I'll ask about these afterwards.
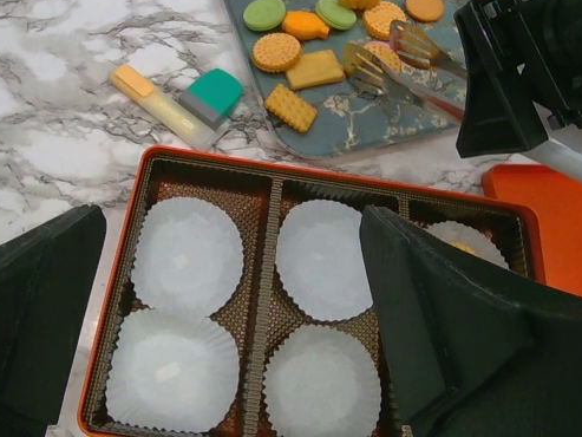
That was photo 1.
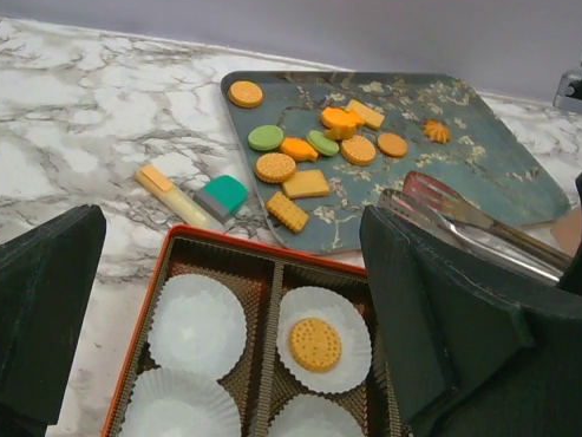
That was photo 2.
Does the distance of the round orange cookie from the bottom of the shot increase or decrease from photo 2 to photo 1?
increase

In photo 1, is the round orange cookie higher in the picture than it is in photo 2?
yes

